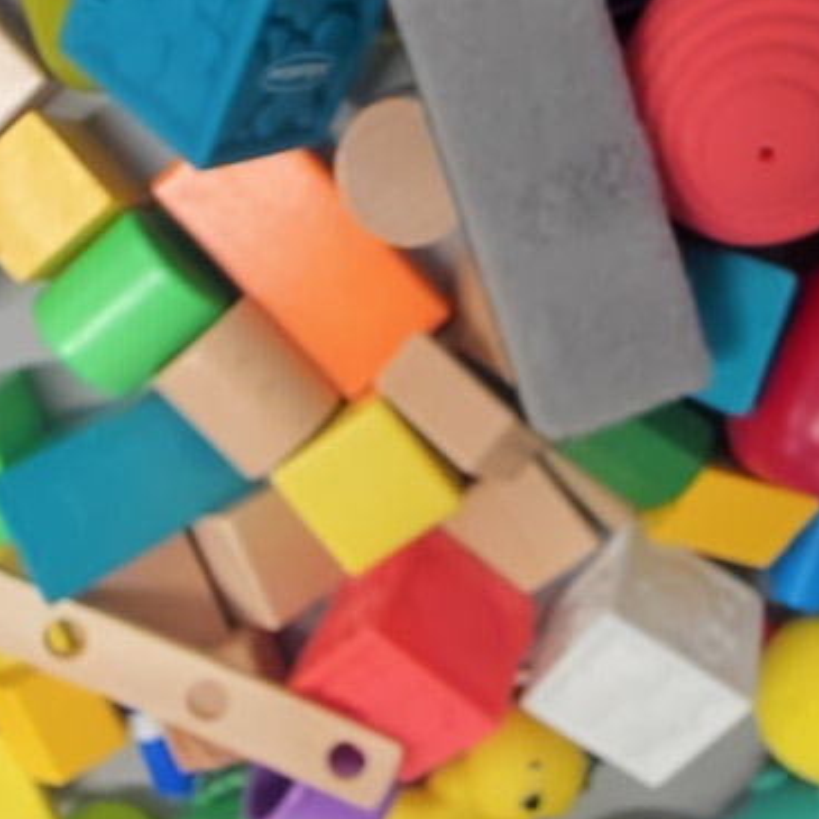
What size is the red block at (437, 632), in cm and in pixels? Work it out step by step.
Actual size ≈ 6.6 cm
Opposite edges: (361, 722), (491, 570)
Size in the image = sqrt((491 - 361)^2 + (722 - 570)^2) = 200 px
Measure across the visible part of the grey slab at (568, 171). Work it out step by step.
Actual size ≈ 5.2 cm
Opposite edges: (456, 206), (647, 147)
Size in the image = sqrt((647 - 456)^2 + (206 - 147)^2) = 200 px
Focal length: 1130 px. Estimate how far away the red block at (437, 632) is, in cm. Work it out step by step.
Distance = focal length * actual size / size in the image = 1130 * 6.6 / 200 = 37.3 cm
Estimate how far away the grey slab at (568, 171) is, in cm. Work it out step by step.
Distance = focal length * actual size / size in the image = 1130 * 5.2 / 200 = 29.4 cm
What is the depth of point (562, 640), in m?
0.38
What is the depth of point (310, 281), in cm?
36.0
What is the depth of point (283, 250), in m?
0.36
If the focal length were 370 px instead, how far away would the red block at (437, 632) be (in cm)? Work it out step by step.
Distance = focal length * actual size / size in the image = 370 * 6.6 / 200 = 12.2 cm
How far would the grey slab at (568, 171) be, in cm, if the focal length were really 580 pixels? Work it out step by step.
Distance = focal length * actual size / size in the image = 580 * 5.2 / 200 = 15.1 cm
